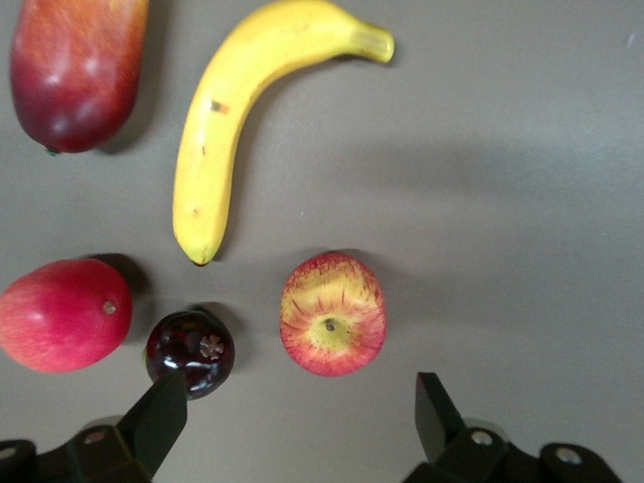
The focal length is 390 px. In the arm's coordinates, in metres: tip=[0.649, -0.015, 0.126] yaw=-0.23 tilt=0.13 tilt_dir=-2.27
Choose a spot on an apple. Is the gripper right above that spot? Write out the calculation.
Apple: pixel (334, 314)
Where the gripper would land: (314, 327)
Gap right in the image ≈ 0.012 m
Gap up in the image ≈ 0.009 m
Image right, in the arm's axes = (cos(yaw), sin(yaw)) = (cos(-0.23), sin(-0.23)) = (0.974, -0.228)
Image up, in the arm's axes = (-sin(yaw), cos(yaw)) = (0.228, 0.974)
Move = gap right × image right + gap up × image up = 0.012 × (0.974, -0.228) + 0.009 × (0.228, 0.974) = (0.014, 0.006) m
Target = tip + move = (0.649, -0.015) + (0.014, 0.006) = (0.663, -0.009) m
Distance to move = √(0.014² + 0.006²) = 0.015 m
Lined up (within 0.02 m)? 0.015 < 0.02, so yes
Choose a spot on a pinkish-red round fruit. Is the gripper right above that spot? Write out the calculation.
Pinkish-red round fruit: pixel (63, 314)
Where the gripper would land: (314, 327)
Gap right in the image ≈ -0.152 m
Gap up in the image ≈ 0.009 m
Image right, in the arm's axes = (cos(yaw), sin(yaw)) = (cos(-0.23), sin(-0.23)) = (0.974, -0.228)
Image up, in the arm's axes = (-sin(yaw), cos(yaw)) = (0.228, 0.974)
Move = gap right × image right + gap up × image up = -0.152 × (0.974, -0.228) + 0.009 × (0.228, 0.974) = (-0.146, 0.043) m
Target = tip + move = (0.649, -0.015) + (-0.146, 0.043) = (0.503, 0.028) m
Distance to move = √((-0.146)² + 0.043²) = 0.152 m
Lined up (within 0.02 m)? 0.152 ≥ 0.02, so no
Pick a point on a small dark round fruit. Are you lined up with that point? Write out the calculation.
Small dark round fruit: pixel (190, 350)
Where the gripper would land: (314, 327)
Gap right in the image ≈ -0.081 m
Gap up in the image ≈ -0.021 m
Image right, in the arm's axes = (cos(yaw), sin(yaw)) = (cos(-0.23), sin(-0.23)) = (0.974, -0.228)
Image up, in the arm's axes = (-sin(yaw), cos(yaw)) = (0.228, 0.974)
Move = gap right × image right + gap up × image up = -0.081 × (0.974, -0.228) + (-0.021) × (0.228, 0.974) = (-0.084, -0.002) m
Target = tip + move = (0.649, -0.015) + (-0.084, -0.002) = (0.565, -0.017) m
Distance to move = √((-0.084)² + (-0.002)²) = 0.084 m
Lined up (within 0.02 m)? 0.084 ≥ 0.02, so no
